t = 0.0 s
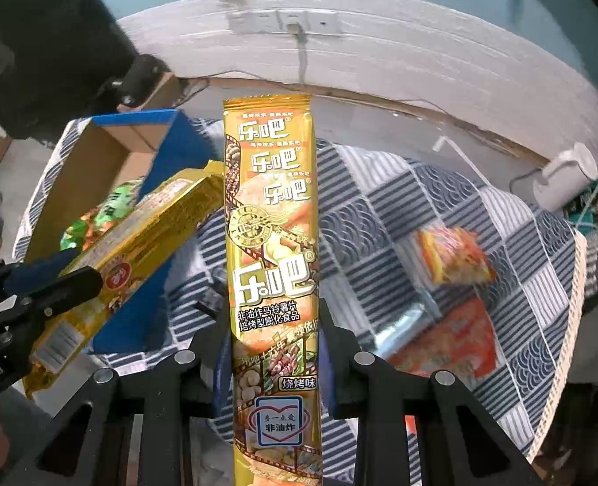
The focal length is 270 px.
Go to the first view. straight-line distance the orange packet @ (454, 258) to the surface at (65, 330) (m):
0.34
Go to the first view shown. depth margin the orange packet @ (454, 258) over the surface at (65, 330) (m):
0.16
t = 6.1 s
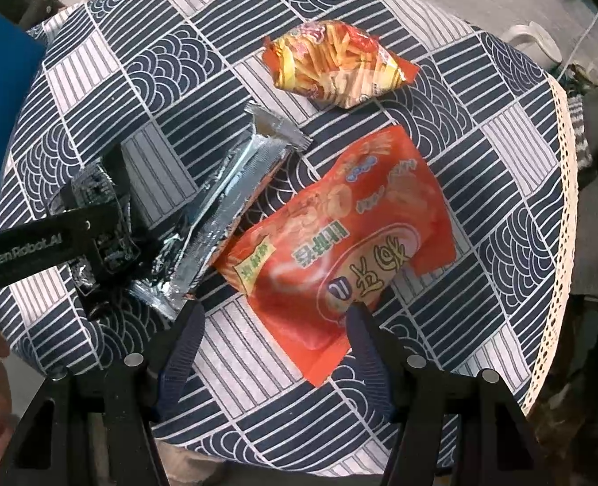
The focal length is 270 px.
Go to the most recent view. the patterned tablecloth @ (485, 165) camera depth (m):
0.18
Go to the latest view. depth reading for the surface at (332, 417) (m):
0.16
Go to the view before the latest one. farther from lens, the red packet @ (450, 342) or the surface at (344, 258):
surface at (344, 258)
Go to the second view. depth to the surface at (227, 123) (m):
0.18
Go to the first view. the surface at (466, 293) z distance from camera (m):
0.30
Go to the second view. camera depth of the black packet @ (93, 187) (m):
0.15
